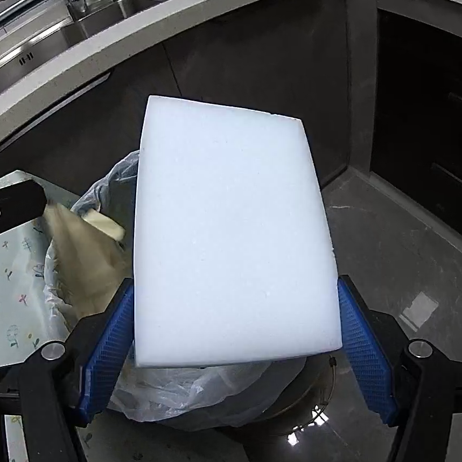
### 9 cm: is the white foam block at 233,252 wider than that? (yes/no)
No

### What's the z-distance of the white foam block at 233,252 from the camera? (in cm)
10.6 cm

